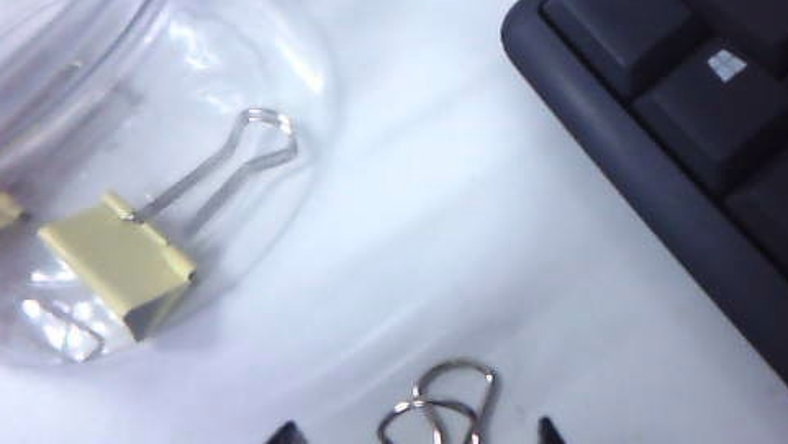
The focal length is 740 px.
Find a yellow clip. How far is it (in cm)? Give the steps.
Location: (122, 258)
Edge pixels: (82, 212), (171, 306)
Size in the image = √((171 − 82)² + (306 − 212)²) = 129 px
Physical size ≈ 2.7 cm
Distance = focal length × physical size / size in the image = 740 × 2.7 / 129 = 15.5 cm
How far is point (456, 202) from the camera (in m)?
0.150
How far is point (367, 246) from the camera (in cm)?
14.8
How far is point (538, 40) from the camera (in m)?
0.147
